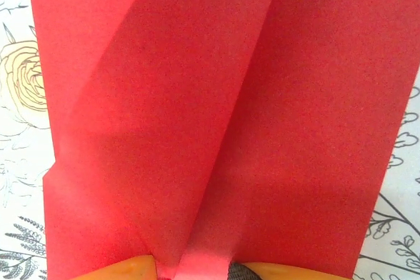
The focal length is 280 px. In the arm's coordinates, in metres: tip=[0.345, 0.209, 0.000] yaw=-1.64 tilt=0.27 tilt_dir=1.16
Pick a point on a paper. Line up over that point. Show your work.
Paper: pixel (184, 117)
Going straight down, the gripper lands at: (203, 265)
Gap right in the picture ≈ -0.004 m
Gap up in the picture ≈ 0.051 m
Picture right, in the arm's axes = (cos(yaw), sin(yaw)) = (cos(-1.64), sin(-1.64)) = (-0.069, -0.998)
Picture up, in the arm's axes = (-sin(yaw), cos(yaw)) = (0.998, -0.069)
Move = gap right · picture right + gap up · picture up = -0.004 · (-0.069, -0.998) + 0.051 · (0.998, -0.069) = (0.051, 0.000) m
New position = tip + move = (0.345, 0.209) + (0.051, 0.000) = (0.396, 0.209) m
Distance to move = √(0.051² + 0.000²) = 0.051 m
Lined up before moving (within 0.02 m)? 0.051 ≥ 0.02, so no
